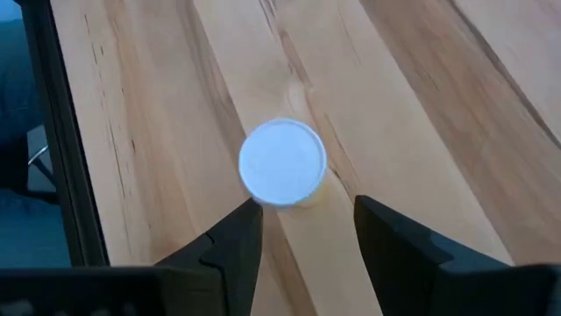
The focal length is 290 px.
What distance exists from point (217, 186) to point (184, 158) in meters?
0.03

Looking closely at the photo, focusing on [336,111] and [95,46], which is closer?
[336,111]

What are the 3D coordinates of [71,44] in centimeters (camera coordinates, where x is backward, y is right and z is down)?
(-19.1, -14.6, -7.7)

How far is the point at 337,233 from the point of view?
140mm

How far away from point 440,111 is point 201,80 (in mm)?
133

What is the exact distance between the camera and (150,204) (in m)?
0.16

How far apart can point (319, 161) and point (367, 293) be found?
8.3 cm

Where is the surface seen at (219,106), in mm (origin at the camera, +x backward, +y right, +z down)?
(-164, -38, -30)

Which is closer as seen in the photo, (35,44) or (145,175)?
(145,175)

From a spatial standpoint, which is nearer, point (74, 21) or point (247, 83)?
point (247, 83)

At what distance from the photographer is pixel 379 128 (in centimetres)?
14.6

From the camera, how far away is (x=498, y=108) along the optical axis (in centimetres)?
13.8

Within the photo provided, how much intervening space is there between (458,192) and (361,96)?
0.220 feet

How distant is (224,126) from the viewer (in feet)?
0.53

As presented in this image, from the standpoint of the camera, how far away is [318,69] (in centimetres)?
15.8

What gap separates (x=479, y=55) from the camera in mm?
144

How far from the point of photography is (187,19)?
179mm
